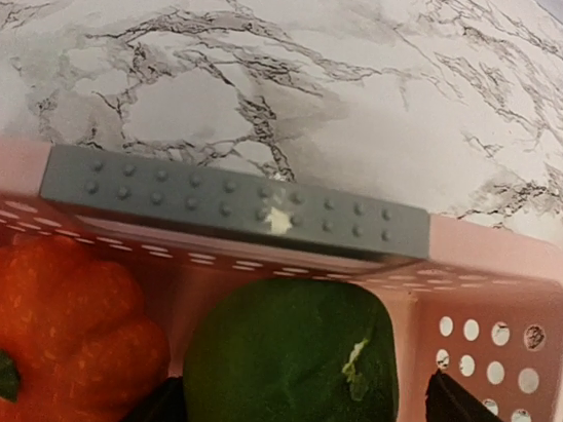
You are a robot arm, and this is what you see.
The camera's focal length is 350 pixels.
Which way, left or right, should the view swing so the shot moves off the grey strip @ (227, 204) and onto the orange-red pepper @ (63, 337)?
=> left
Which of the orange-red pepper @ (63, 337) or the grey strip @ (227, 204) would a wiper moving downward from the image's top border reach sooner?
=> the grey strip
If this photo were mirrored by mistake, on which side of the orange-red pepper @ (63, 337) would the grey strip @ (227, 204) appear, right or left?
=> left
